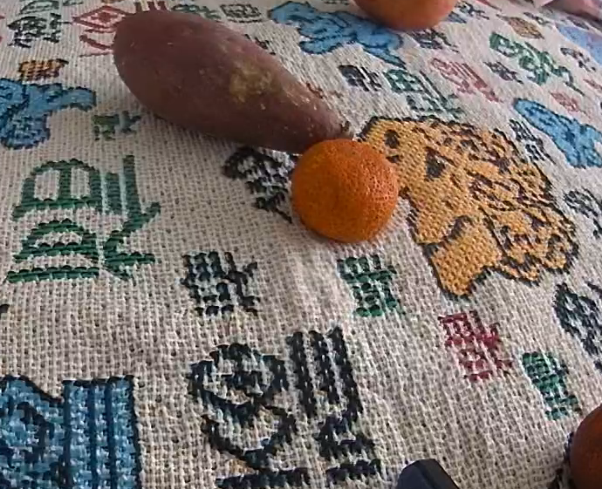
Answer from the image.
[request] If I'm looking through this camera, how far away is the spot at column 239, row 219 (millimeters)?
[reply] 165
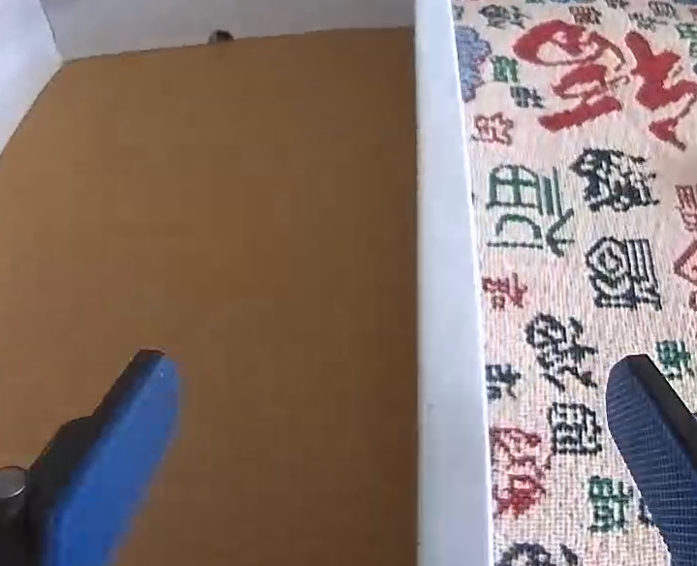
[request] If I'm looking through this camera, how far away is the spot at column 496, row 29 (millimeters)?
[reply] 380
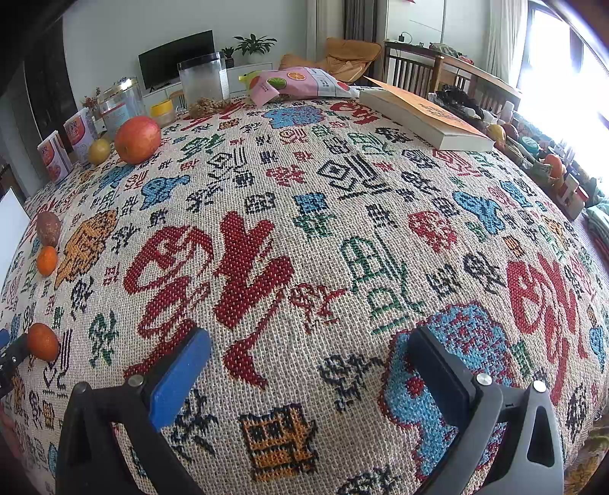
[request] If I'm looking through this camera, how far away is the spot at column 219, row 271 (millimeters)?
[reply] 138
